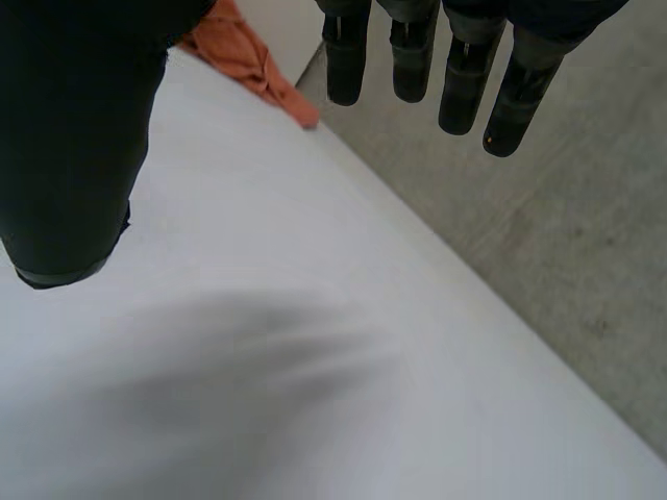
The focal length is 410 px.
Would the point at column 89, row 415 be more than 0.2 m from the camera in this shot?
no

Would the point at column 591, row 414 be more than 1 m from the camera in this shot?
no

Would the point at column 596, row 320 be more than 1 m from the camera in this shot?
no

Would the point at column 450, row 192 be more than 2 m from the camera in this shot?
no

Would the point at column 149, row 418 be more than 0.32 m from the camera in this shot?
no

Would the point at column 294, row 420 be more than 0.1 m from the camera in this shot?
yes

